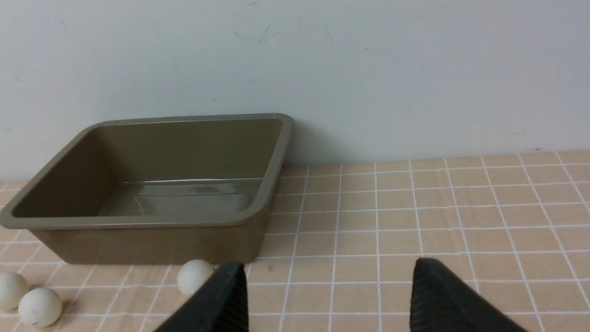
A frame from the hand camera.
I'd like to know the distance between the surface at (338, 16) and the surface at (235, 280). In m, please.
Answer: About 0.532 m.
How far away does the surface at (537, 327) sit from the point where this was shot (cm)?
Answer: It's about 42.8 cm away.
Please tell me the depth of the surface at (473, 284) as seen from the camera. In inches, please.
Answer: Around 18.9 in.
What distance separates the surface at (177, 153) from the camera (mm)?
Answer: About 706 mm.
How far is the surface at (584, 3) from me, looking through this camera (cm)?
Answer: It's 54.3 cm away.
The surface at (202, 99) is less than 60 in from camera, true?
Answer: yes
